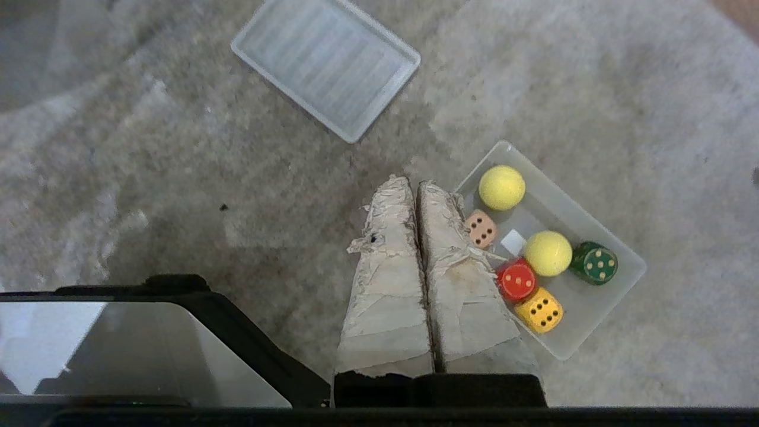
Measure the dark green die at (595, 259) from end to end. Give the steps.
Actual size ≈ 5.4 cm
Edges: (584, 281), (602, 246)
Apparent size = √((602 − 584)² + (281 − 246)²) = 39 px
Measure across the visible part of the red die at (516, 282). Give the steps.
Actual size ≈ 5.3 cm
Edges: (507, 264), (525, 298)
Apparent size = √((525 − 507)² + (298 − 264)²) = 38 px
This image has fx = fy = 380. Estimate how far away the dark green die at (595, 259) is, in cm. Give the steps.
Depth = focal length × actual size ÷ apparent size = 380 × 5.4 ÷ 39 = 52.6 cm
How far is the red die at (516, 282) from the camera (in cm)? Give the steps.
Depth = focal length × actual size ÷ apparent size = 380 × 5.3 ÷ 38 = 53.0 cm
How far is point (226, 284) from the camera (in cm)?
60.1
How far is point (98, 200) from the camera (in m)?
0.62
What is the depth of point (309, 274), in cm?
59.5
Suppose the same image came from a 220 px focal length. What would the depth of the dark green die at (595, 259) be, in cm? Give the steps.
Depth = focal length × actual size ÷ apparent size = 220 × 5.4 ÷ 39 = 30.5 cm
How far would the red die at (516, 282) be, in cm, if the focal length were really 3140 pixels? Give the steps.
Depth = focal length × actual size ÷ apparent size = 3140 × 5.3 ÷ 38 = 437.9 cm
